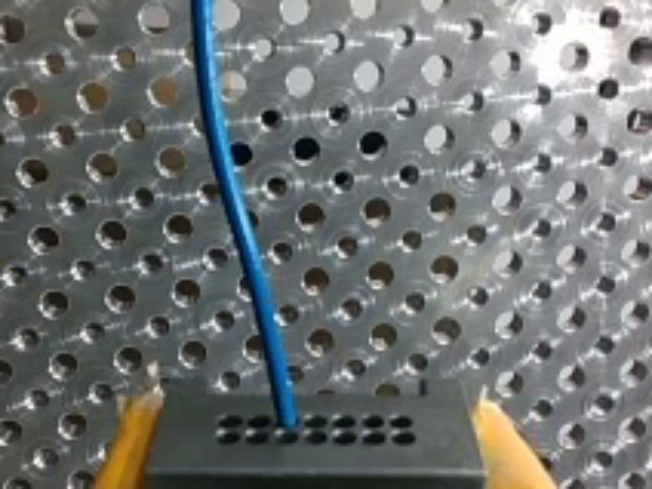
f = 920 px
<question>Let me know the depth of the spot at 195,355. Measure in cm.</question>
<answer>Approximately 29.0 cm.</answer>
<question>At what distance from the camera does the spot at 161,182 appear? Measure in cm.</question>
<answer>It's 27.3 cm away.</answer>
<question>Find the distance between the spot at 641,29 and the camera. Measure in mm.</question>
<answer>Depth: 277 mm.</answer>
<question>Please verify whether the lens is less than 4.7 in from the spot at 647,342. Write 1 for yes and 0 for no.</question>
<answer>0</answer>
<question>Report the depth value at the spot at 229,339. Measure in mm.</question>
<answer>About 286 mm.</answer>
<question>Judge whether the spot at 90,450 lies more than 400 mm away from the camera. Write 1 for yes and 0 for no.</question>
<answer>0</answer>
